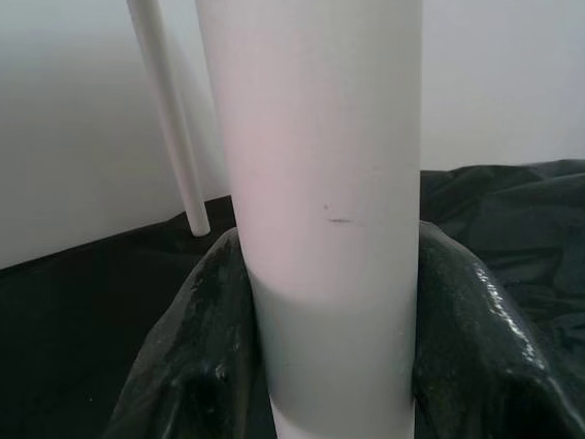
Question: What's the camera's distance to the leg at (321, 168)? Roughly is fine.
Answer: 6 centimeters

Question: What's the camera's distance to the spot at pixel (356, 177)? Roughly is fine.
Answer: 6 centimeters

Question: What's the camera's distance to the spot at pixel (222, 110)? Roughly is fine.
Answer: 7 centimeters

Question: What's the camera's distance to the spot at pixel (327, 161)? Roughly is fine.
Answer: 6 centimeters

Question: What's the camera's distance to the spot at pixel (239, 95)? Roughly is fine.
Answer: 6 centimeters

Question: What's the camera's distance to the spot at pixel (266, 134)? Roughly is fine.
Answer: 6 centimeters

